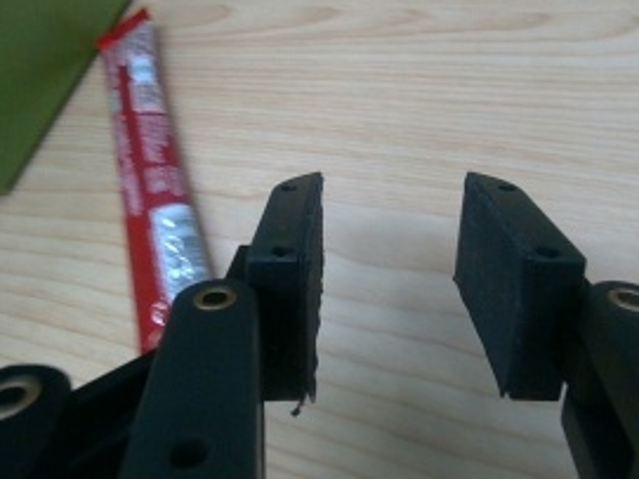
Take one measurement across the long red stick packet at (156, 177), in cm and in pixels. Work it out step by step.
Actual size ≈ 2.1 cm
Endpoints: (120, 183), (185, 174)
Apparent size = √((185 - 120)² + (183 - 174)²) = 66 px
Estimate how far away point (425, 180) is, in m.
0.164
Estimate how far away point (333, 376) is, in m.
0.135
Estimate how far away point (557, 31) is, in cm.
19.3
